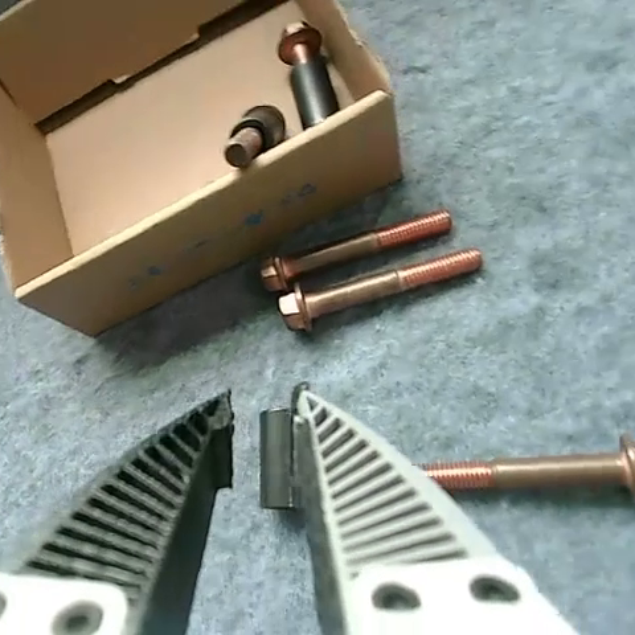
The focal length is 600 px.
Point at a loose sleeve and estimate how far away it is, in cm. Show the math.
Pixel: (274, 459)
Endpoints: (274, 410), (276, 508)
Apparent size = sqrt((276 - 274)^2 + (508 - 410)^2) = 98 px
Physical size: about 3.2 cm
Distance from the camera = focal length * physical size / apparent size = 600 * 3.2 / 98 = 19.6 cm
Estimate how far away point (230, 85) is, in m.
0.29
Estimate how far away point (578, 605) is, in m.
0.17
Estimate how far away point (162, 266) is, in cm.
23.5
